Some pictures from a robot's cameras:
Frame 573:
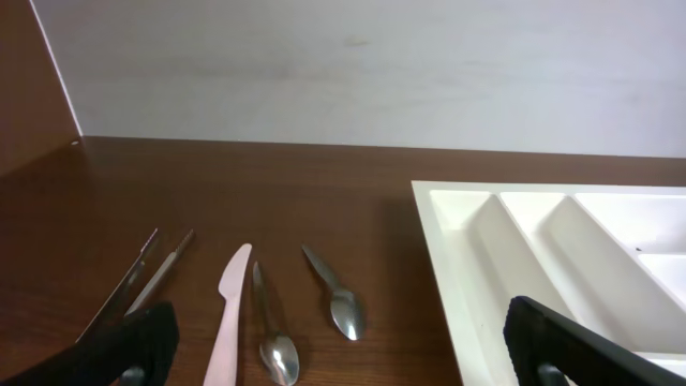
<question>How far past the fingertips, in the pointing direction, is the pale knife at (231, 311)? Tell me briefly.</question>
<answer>Looks like 155 mm.</answer>
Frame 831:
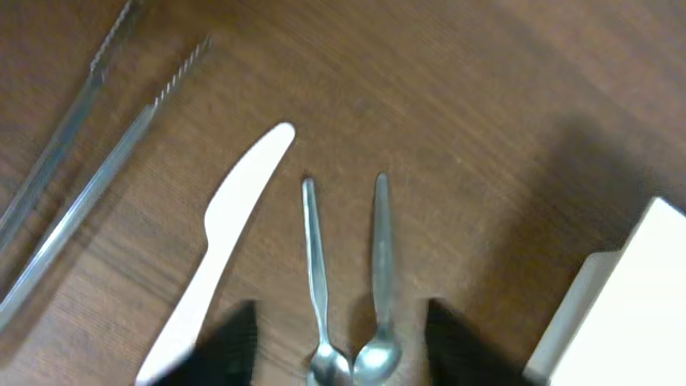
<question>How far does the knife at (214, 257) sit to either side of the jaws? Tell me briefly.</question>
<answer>For the knife at (214, 257): 74 mm to the left.</answer>
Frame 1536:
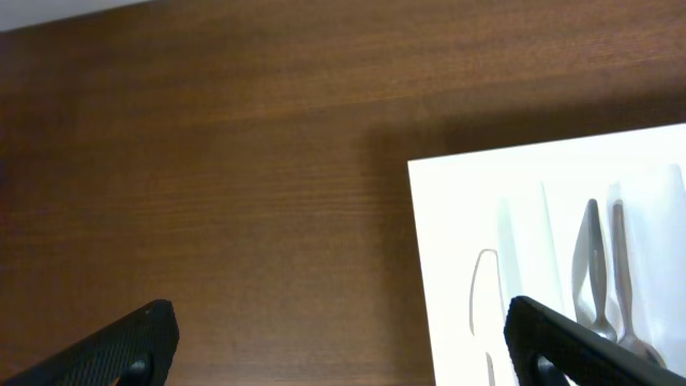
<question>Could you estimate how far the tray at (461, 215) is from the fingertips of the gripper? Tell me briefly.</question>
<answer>roughly 223 mm</answer>
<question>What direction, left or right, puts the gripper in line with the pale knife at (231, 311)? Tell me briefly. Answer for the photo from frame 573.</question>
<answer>My answer: left.</answer>
